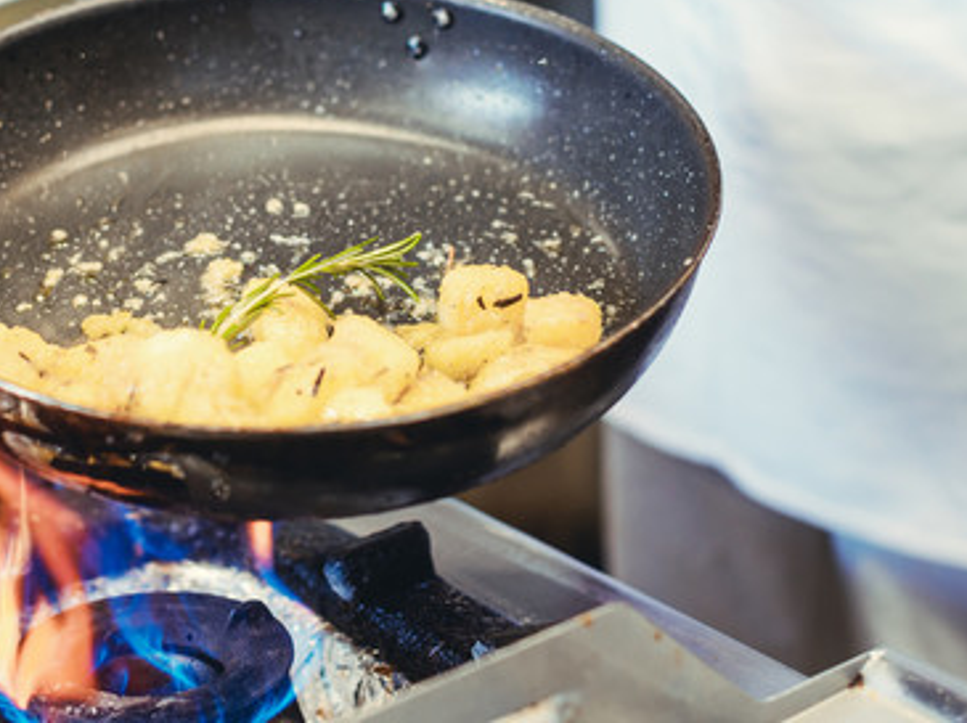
Measured from the camera, the rosemary sprig is 77.9 centimeters away.
The diced potato seen at x=184, y=377 is at a depth of 71.2 centimeters.
The estimated distance from the diced potato seen at x=184, y=377 to the rosemary sprig seen at x=321, y=268 is 8.5 centimeters.
The surface at x=1, y=581 lies at a distance from the surface at x=22, y=168 of about 15.0 centimeters.
The depth of the surface at x=1, y=581 is 83.3 centimeters.
In camera coordinates, the surface at x=22, y=168 has a depth of 87.9 centimeters.
The camera sees the surface at x=27, y=565 at a depth of 84.2 centimeters.
